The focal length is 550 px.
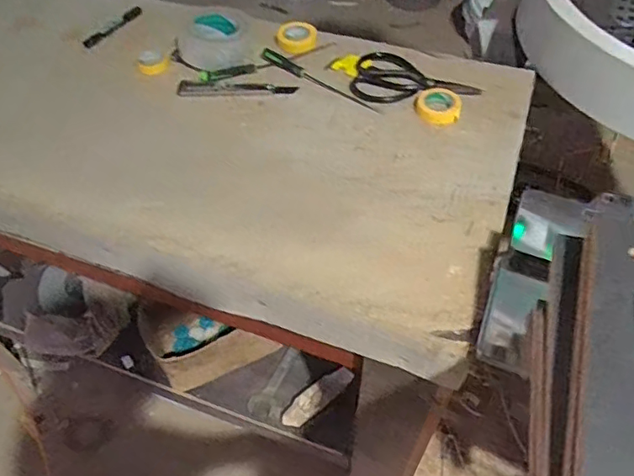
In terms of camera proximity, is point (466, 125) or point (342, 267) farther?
point (466, 125)

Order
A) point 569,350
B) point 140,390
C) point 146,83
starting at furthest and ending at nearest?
point 140,390, point 146,83, point 569,350

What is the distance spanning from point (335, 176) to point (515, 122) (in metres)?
0.274

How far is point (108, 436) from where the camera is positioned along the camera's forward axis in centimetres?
144.0

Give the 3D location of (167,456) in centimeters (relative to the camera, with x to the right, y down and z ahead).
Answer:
(-38.2, 55.8, 140.7)

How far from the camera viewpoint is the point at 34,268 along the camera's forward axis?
128.3 cm

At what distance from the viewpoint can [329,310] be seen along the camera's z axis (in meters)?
0.641

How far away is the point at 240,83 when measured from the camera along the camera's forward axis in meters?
0.851

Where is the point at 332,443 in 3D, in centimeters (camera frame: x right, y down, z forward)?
(3.3, 43.2, 115.5)

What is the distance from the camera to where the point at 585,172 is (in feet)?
6.628

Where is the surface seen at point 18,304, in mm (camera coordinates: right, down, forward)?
(-711, 157, 1309)

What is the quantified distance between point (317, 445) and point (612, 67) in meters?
0.911

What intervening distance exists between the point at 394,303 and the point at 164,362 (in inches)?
24.32

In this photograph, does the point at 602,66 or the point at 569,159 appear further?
the point at 569,159

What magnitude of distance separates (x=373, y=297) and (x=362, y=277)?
0.092ft

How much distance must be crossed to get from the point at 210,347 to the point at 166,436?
0.464m

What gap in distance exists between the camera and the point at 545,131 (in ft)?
6.623

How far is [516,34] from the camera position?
96.4 centimetres

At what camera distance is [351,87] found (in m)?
0.849

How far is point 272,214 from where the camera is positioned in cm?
72.0

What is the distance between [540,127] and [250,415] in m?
1.498

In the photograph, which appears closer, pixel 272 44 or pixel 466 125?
pixel 466 125

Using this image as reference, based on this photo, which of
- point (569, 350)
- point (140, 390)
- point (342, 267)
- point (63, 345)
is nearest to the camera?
point (569, 350)
